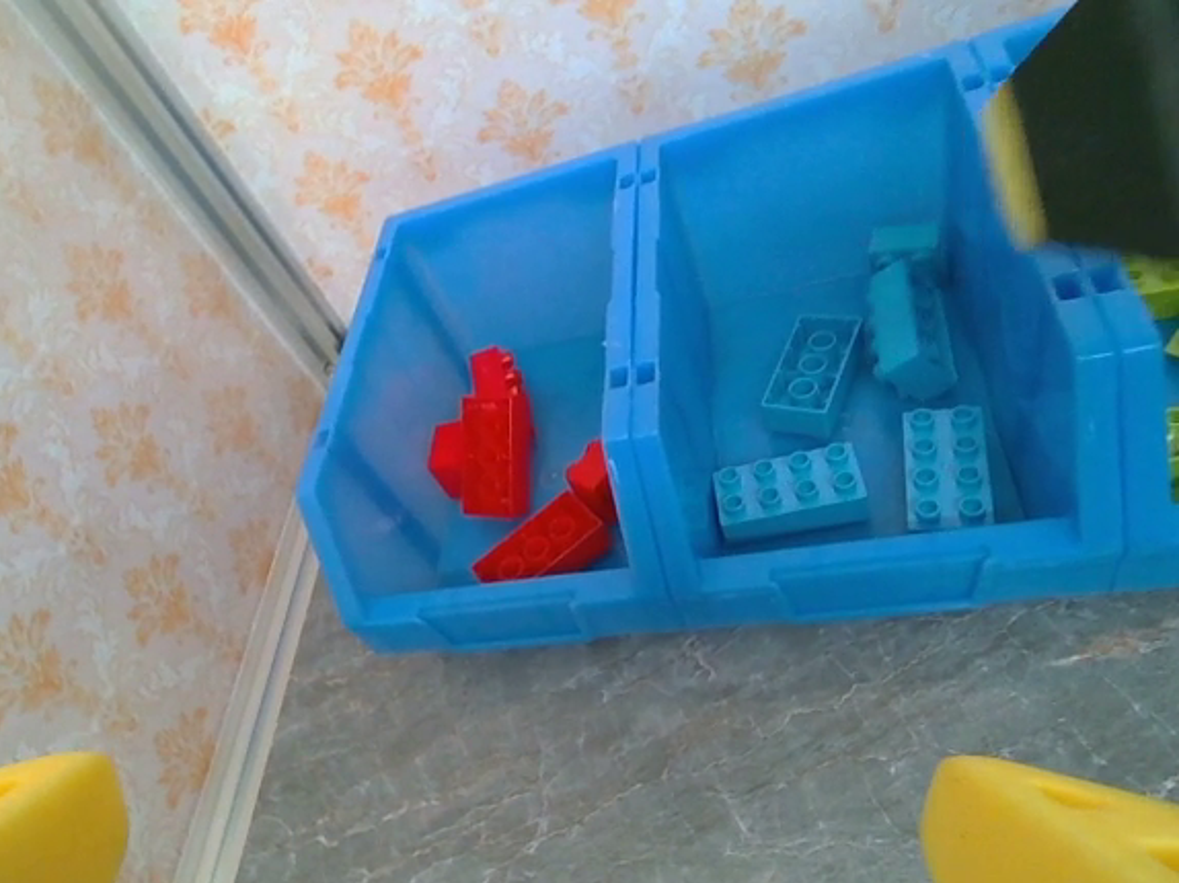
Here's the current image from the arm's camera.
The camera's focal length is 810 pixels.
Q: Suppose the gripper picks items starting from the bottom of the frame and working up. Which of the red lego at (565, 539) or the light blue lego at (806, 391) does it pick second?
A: the light blue lego
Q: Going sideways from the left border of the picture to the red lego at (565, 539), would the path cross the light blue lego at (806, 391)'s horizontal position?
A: no
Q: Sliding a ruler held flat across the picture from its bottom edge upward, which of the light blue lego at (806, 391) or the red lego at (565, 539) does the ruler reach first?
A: the red lego
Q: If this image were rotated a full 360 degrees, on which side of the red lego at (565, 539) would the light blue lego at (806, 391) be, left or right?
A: right
